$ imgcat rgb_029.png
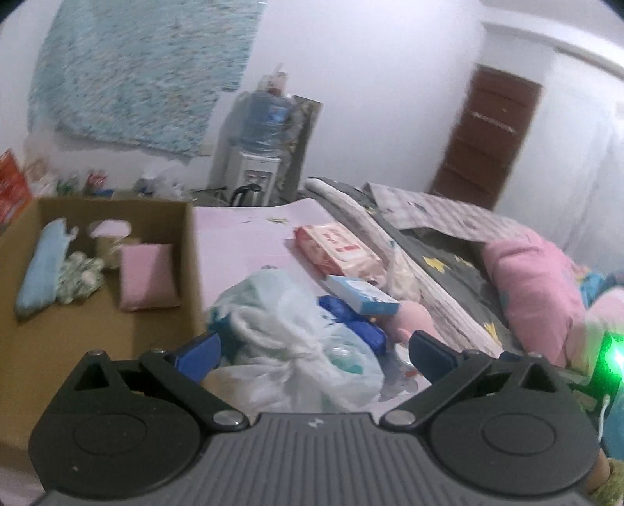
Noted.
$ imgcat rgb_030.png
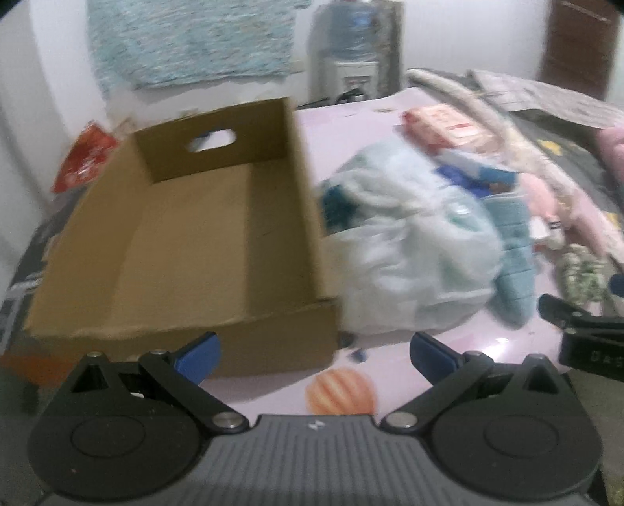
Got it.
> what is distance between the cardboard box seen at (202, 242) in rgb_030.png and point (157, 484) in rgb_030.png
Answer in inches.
I'd say 13.9 inches.
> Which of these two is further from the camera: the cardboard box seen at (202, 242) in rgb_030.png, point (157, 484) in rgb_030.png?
The more distant is the cardboard box seen at (202, 242) in rgb_030.png.
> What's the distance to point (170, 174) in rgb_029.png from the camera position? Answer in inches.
66.7 inches from the camera.
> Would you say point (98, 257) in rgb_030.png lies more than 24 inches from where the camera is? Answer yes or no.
no
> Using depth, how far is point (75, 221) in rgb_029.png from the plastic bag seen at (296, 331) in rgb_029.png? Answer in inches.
They're about 15.7 inches apart.
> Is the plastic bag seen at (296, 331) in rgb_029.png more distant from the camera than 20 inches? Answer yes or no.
no
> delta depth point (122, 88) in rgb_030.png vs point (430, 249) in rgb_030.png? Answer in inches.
About 44.0 inches.
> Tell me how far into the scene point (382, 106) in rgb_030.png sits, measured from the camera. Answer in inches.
Roughly 25.8 inches from the viewpoint.
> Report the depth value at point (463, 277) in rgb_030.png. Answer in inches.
9.2 inches.
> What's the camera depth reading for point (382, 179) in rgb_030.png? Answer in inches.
About 10.1 inches.
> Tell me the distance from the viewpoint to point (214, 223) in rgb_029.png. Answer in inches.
It's 24.9 inches away.
